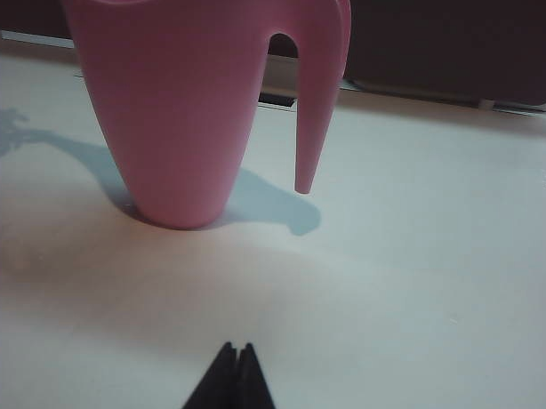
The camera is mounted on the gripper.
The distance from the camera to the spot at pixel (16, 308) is 275 mm.
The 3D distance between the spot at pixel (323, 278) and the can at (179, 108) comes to 169 mm.
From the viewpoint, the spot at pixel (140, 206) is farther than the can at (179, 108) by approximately 90 mm.
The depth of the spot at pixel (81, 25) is 241 mm.
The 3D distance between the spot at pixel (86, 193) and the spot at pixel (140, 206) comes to 80 mm.
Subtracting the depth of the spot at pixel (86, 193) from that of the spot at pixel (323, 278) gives -78 mm.
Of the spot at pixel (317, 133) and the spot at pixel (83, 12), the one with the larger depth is the spot at pixel (317, 133).
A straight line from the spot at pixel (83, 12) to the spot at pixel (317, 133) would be 166 mm long.
